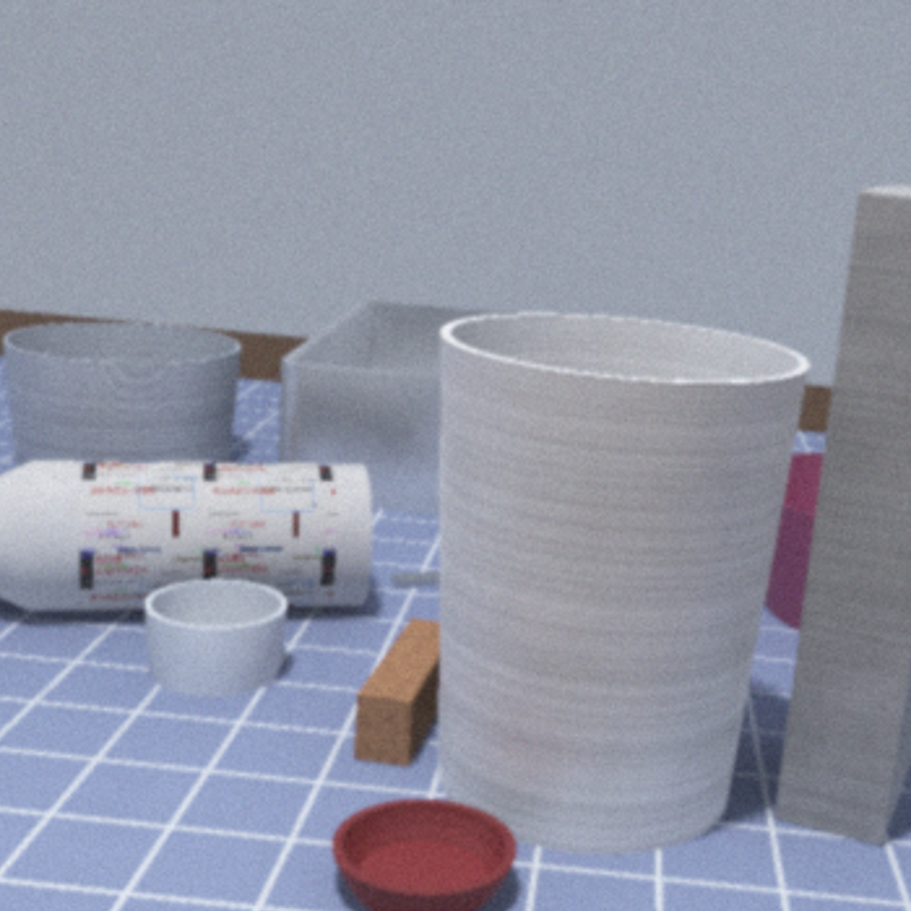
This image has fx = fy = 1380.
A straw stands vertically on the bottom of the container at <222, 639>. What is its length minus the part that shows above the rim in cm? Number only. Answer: 2.5
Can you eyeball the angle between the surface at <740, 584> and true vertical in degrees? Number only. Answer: 4
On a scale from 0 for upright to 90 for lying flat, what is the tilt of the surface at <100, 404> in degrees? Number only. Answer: 4
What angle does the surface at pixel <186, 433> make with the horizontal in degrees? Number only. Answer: 84
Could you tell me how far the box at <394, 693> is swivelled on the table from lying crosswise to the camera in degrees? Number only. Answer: 78
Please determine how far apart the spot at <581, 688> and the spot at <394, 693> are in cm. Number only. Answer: 9.3
